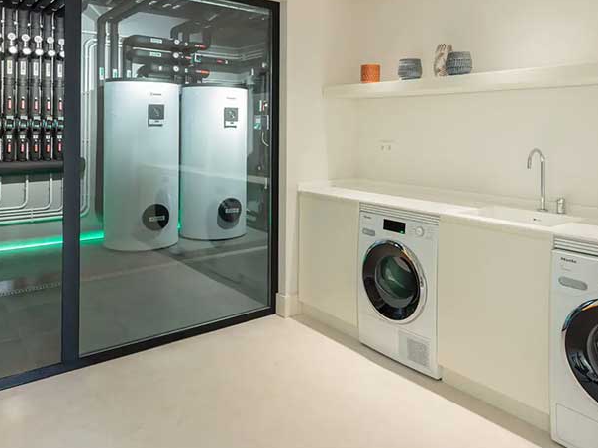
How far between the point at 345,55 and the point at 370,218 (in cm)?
152

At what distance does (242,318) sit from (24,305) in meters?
1.85

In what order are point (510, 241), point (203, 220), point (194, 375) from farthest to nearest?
point (203, 220) > point (194, 375) > point (510, 241)

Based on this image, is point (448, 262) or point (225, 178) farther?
point (225, 178)

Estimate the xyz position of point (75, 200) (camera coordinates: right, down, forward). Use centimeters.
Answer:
(-127, -14, 309)

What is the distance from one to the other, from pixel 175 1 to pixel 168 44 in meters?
0.29

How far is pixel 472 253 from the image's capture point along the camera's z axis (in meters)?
2.84

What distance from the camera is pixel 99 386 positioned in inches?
118

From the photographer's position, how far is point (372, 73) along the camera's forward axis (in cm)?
391

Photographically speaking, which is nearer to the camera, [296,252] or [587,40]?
[587,40]

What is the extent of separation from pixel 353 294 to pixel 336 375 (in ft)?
2.03

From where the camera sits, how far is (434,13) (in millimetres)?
3716

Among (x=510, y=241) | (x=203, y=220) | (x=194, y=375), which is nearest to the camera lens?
(x=510, y=241)

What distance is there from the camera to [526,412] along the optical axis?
2.70 m

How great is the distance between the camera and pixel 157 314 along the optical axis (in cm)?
364

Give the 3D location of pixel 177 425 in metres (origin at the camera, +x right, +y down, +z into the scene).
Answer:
(-0.58, 0.96, 2.60)

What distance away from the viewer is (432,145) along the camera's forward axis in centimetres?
381

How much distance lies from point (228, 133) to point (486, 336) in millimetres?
2160

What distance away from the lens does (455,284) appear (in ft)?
9.63

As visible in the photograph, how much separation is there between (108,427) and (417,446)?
144cm

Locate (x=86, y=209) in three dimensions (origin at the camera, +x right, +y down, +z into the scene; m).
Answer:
(-1.23, -0.09, 3.15)

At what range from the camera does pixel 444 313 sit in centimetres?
302

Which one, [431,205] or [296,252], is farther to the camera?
[296,252]
